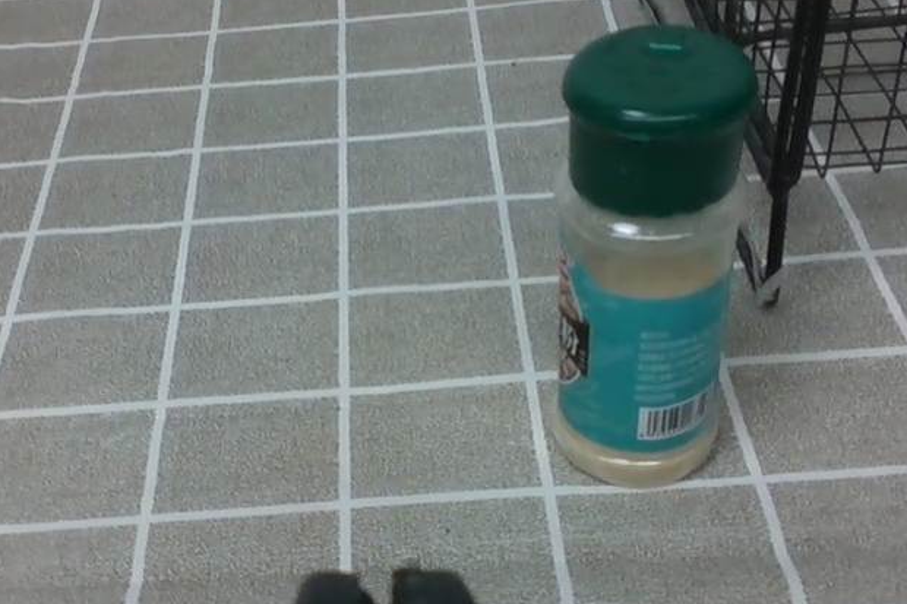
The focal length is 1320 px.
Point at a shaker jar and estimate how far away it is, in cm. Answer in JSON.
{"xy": [653, 263], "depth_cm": 26.9}
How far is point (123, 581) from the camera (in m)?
0.301
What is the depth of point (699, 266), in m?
0.272
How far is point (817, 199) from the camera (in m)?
0.389
